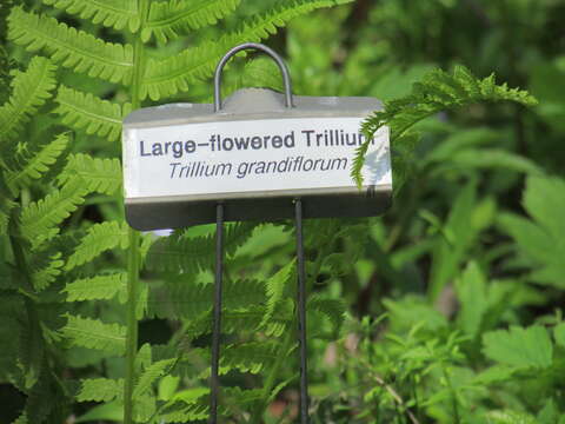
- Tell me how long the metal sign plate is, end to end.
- 8.8 cm.
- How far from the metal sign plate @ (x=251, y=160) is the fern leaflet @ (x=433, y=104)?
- 6.3 cm.
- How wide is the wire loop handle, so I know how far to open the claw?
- 2.5 cm.
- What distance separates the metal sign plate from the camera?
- 37.8 cm.
